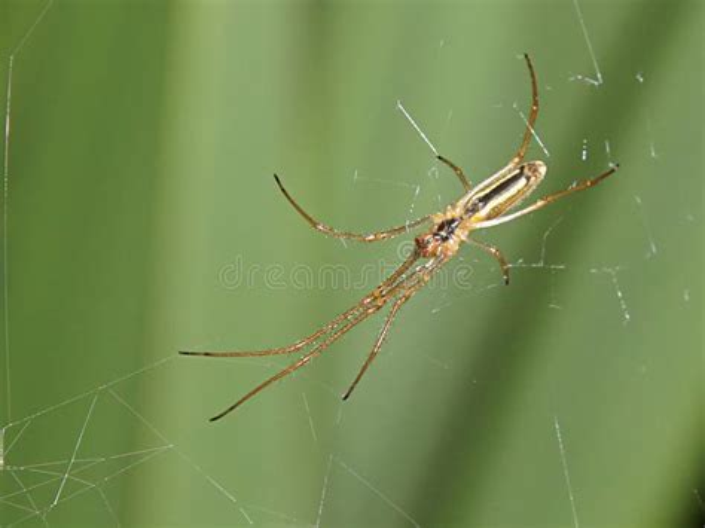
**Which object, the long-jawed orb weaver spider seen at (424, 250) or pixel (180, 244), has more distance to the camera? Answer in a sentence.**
When the long-jawed orb weaver spider seen at (424, 250) and pixel (180, 244) are compared by camera distance, the farther is the long-jawed orb weaver spider seen at (424, 250).

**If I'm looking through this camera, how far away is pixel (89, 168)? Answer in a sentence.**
The depth of pixel (89, 168) is 58 millimetres.

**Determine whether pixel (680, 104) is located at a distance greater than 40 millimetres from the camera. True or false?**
true

